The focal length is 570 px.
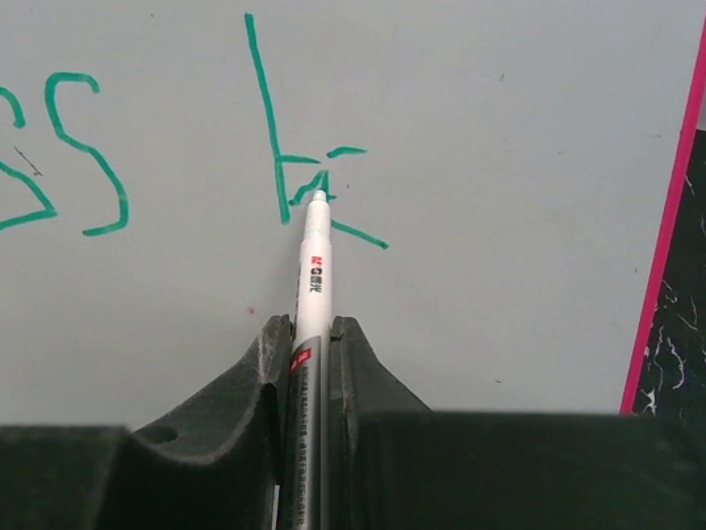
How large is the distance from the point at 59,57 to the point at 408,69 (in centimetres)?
10.7

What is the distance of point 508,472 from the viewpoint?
0.107ft

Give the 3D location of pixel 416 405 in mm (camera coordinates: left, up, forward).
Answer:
(-9, -21, 86)

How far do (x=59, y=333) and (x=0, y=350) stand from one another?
0.022 m

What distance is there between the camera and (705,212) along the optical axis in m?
0.488

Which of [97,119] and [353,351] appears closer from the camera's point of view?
[353,351]

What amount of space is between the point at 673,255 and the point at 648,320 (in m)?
0.252

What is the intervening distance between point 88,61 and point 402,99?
0.324ft

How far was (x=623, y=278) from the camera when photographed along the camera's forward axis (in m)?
0.235

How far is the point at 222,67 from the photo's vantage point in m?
0.177

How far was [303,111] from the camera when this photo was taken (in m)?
0.186

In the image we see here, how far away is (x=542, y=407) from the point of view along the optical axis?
255 millimetres

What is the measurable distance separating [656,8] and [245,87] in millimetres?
141

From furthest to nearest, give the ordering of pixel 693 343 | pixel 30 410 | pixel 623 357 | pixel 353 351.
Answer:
1. pixel 693 343
2. pixel 623 357
3. pixel 30 410
4. pixel 353 351

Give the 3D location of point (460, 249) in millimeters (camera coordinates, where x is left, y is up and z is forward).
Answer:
(-41, 6, 217)

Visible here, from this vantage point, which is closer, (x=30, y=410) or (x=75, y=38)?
(x=75, y=38)

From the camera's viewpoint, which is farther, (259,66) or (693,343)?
(693,343)

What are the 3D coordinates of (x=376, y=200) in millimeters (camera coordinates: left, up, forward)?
(-8, 23, 203)

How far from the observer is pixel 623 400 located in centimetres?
26.1

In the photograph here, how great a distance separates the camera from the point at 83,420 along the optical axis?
0.707 feet

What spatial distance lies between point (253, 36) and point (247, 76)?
1.2 centimetres

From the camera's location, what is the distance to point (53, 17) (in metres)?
0.162

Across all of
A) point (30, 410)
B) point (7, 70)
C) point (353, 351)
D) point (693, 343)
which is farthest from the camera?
point (693, 343)
